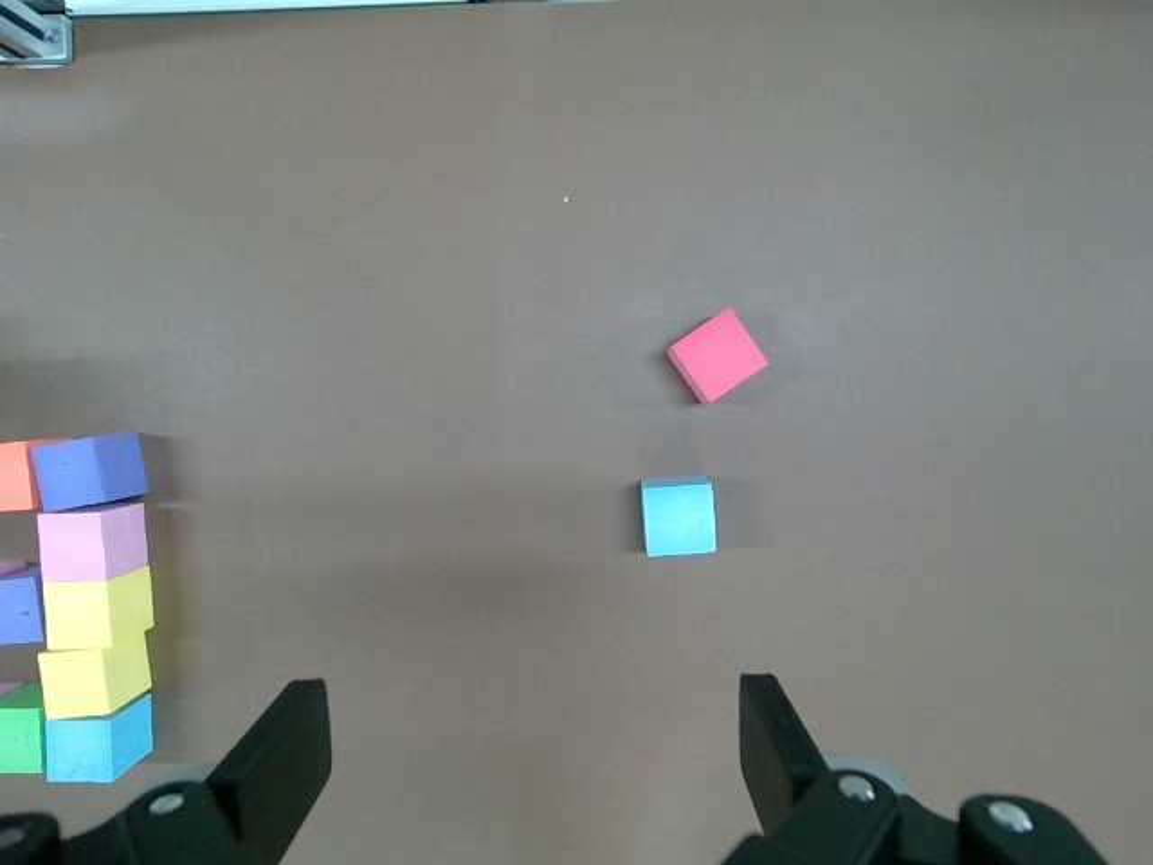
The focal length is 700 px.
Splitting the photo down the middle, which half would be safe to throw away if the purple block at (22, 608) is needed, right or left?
Right

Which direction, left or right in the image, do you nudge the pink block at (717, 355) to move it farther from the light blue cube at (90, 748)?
Right

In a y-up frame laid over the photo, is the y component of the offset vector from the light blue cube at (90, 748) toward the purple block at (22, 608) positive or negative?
Positive

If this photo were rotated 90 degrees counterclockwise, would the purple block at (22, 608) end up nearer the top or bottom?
Bottom

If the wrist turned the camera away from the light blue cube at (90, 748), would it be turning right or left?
Right

